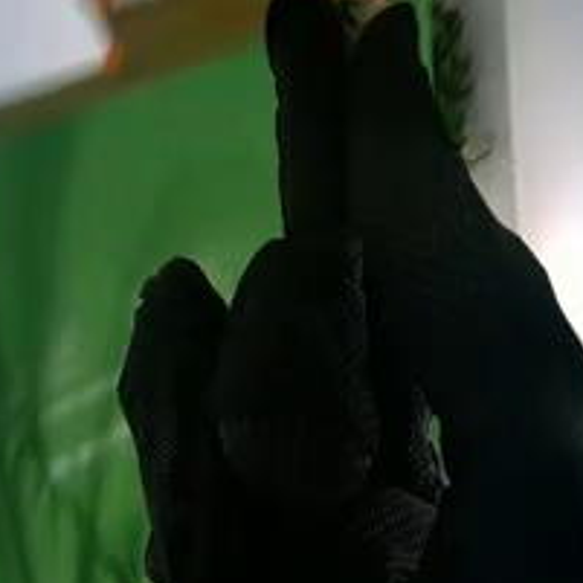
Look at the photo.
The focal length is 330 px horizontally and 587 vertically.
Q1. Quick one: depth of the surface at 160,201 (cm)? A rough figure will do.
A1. 114 cm

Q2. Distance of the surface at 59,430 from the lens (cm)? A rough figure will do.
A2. 115 cm

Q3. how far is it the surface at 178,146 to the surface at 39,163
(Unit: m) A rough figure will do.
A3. 0.43 m

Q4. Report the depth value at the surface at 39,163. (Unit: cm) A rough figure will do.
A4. 105 cm

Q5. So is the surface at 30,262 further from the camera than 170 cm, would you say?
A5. no

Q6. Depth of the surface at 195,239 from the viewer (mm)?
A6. 1179 mm

